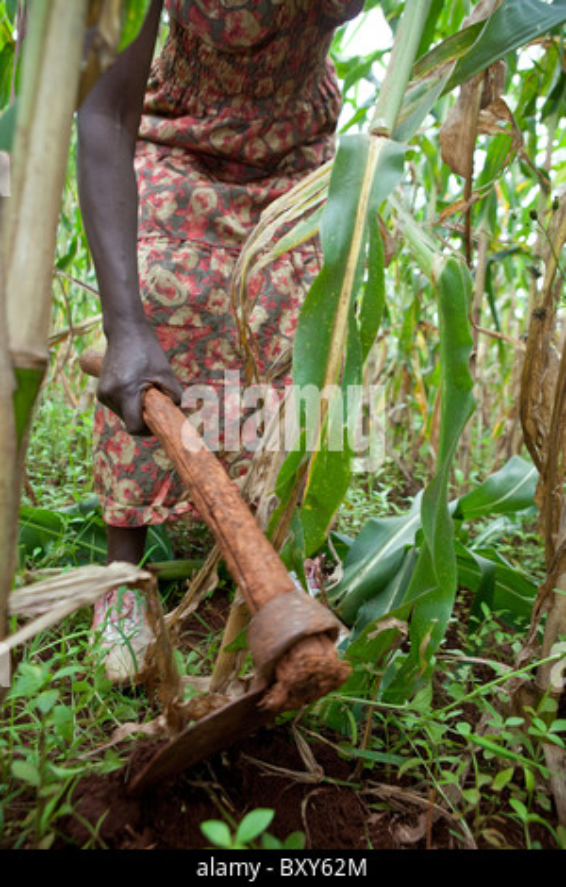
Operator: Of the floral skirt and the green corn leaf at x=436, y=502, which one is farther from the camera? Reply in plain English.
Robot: The floral skirt is the more distant one.
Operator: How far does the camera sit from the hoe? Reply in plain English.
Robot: That's 87.4 cm.
